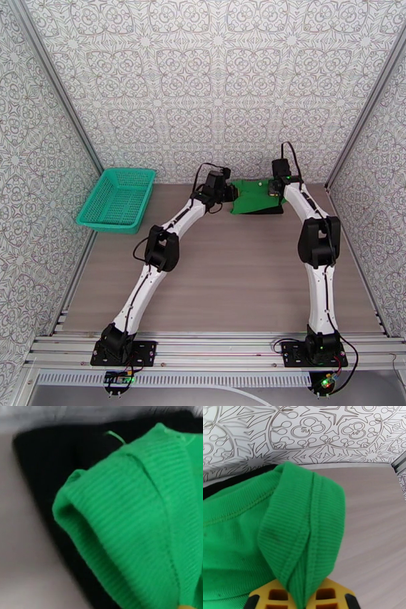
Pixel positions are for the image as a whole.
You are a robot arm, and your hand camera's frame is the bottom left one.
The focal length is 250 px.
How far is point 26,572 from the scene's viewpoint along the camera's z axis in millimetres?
164

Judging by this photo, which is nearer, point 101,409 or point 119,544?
point 119,544

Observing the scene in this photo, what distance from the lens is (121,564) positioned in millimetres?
66

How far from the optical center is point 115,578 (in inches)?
2.83

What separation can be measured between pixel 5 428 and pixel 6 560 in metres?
0.108

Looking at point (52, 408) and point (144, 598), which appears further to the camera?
point (52, 408)

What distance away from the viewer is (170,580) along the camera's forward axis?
7.0 centimetres

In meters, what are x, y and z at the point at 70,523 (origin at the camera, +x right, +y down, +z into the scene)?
(-0.009, 0.005, 0.074)

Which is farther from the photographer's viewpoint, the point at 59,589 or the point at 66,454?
the point at 66,454

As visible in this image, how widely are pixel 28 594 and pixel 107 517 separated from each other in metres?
0.121

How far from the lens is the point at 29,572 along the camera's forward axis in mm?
165

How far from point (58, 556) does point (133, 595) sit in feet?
0.379

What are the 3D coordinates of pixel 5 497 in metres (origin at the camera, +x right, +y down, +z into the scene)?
(-0.073, -0.007, 0.178)

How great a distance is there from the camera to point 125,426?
0.811 feet

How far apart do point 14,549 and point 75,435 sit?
0.101 m

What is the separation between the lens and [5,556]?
16.3 cm

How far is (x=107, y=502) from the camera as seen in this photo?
66mm
